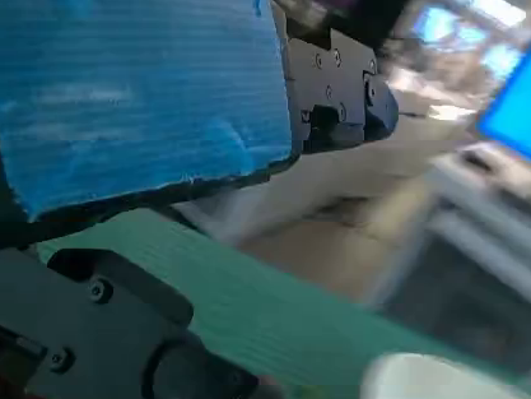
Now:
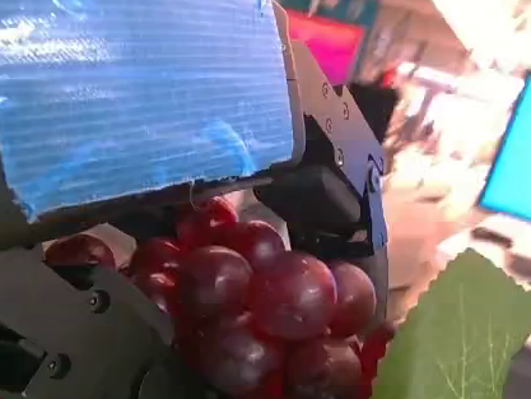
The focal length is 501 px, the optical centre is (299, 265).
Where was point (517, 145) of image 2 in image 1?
[529, 75]
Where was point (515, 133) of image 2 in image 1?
out of view
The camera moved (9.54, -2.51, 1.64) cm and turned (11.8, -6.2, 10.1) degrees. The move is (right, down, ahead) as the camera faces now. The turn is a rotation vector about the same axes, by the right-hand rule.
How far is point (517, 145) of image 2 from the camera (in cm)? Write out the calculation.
Same point in image 1: (529, 75)
Lens distortion: small
With the camera's turn undone = (529, 75) rotated by (-11.8, 6.2, -10.1) degrees = (552, 138)
Parallax in x = 552 − 517 = 35 px
Pixels from centre = 552 − 299 = 253 px
Depth = (focal length × move right − pixels from centre × move ahead) ÷ parallax = (501 × 9.54 − 253 × 1.64) ÷ 35 = (4779.54 − 414.92) ÷ 35 = 4364.62 ÷ 35 = 124.7 cm
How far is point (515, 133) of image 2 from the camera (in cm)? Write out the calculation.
Same point in image 1: out of view, so can't triangulate
Estimated depth ≈ 124.0 cm
